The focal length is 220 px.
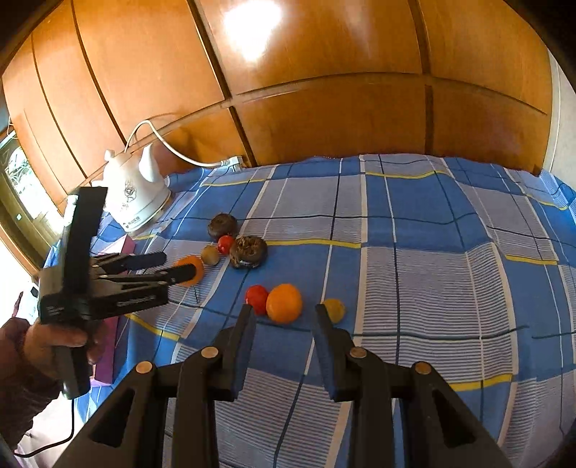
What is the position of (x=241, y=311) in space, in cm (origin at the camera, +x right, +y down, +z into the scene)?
(-2.1, 3.1, 10.9)

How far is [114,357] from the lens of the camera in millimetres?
214

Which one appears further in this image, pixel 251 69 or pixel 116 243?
pixel 116 243

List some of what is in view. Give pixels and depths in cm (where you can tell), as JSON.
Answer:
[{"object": "small yellowish fruit", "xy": [333, 310]}, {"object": "tomato", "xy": [255, 298], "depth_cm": 21.6}]

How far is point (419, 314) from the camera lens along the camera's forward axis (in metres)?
0.174

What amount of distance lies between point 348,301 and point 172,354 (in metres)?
0.198

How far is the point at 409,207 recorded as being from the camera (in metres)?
0.264

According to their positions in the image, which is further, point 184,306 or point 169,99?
point 169,99

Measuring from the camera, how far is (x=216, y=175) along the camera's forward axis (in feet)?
1.564

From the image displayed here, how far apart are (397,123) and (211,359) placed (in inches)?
17.88

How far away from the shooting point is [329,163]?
0.384 meters

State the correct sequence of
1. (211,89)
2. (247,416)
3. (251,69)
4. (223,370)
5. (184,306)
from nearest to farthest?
(223,370), (247,416), (184,306), (251,69), (211,89)

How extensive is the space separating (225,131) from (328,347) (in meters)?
0.483

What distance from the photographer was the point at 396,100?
29.6 centimetres

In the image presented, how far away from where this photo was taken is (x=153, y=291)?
6.21 inches

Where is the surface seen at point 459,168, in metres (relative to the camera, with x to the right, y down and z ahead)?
(0.330, -0.155, 0.295)

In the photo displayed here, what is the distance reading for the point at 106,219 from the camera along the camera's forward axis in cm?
59.9

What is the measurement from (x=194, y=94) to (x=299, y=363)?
0.517 meters
